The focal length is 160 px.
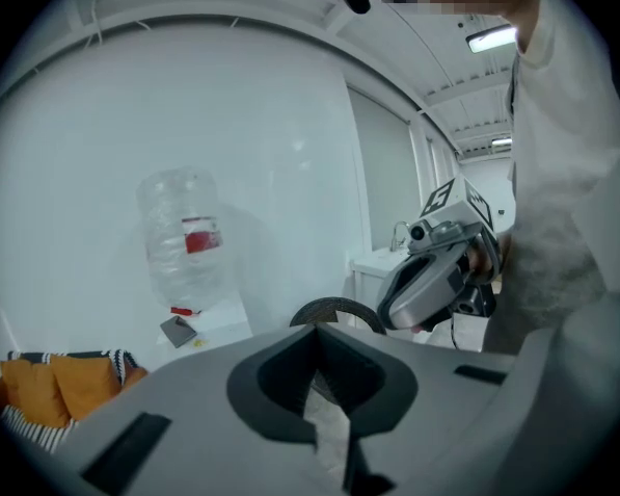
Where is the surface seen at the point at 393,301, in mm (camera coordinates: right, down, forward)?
(70, 46, 121)

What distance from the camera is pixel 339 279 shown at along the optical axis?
3.469ft

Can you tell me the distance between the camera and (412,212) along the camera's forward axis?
5.694 ft

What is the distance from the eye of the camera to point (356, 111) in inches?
47.34

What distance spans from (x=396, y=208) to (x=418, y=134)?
1.65 meters

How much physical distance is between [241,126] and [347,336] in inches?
39.64

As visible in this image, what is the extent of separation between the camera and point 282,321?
0.88 m

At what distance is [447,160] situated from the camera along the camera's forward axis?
2329 mm

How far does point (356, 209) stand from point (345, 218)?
13.7 centimetres

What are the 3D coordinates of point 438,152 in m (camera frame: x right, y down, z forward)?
(2.433, -1.818, 2.176)

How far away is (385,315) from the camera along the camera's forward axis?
4.60 inches

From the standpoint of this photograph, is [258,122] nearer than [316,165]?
Yes

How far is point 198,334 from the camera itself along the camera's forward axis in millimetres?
384

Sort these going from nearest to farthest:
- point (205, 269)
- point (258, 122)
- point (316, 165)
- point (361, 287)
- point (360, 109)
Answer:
point (205, 269) → point (258, 122) → point (316, 165) → point (361, 287) → point (360, 109)

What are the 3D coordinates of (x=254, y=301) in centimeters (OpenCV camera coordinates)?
(-29.1, 28.0, 78.9)

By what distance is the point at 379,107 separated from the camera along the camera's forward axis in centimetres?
141.5

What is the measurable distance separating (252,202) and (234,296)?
1.509 feet

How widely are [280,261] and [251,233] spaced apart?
0.706 feet

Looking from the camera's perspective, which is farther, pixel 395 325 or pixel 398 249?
pixel 398 249

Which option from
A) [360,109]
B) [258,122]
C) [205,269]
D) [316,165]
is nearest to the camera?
[205,269]

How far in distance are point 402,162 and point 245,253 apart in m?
2.00

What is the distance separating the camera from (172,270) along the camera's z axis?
0.38m

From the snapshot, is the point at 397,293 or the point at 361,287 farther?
the point at 361,287
